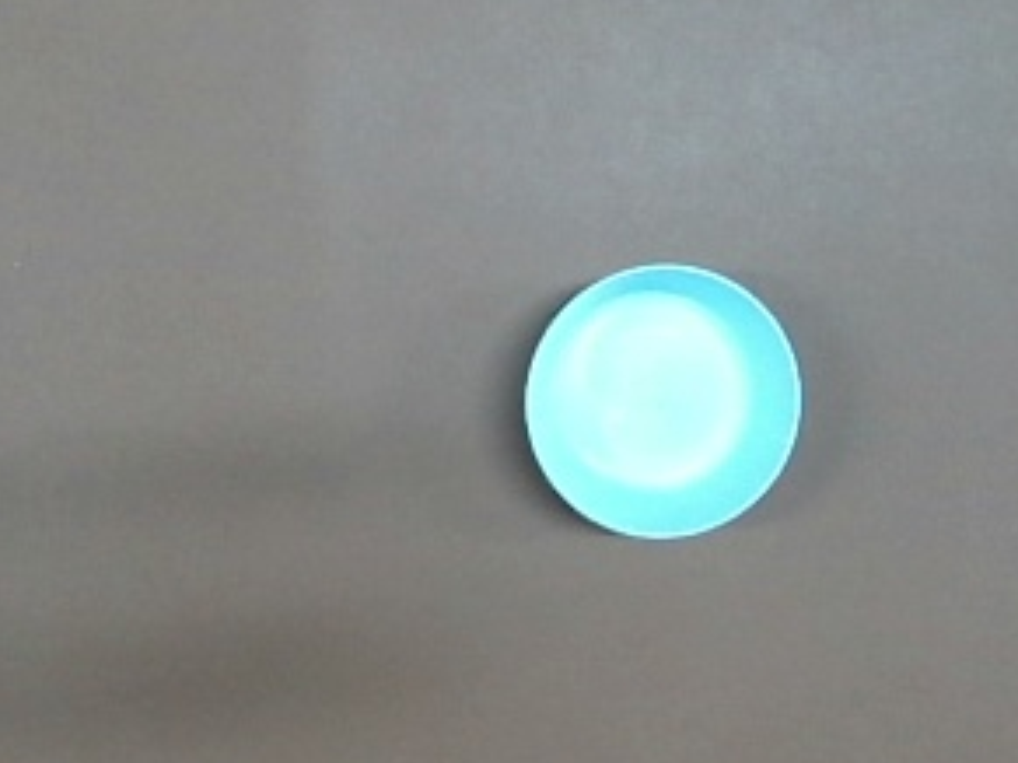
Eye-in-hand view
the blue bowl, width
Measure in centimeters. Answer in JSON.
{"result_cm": 12.2}
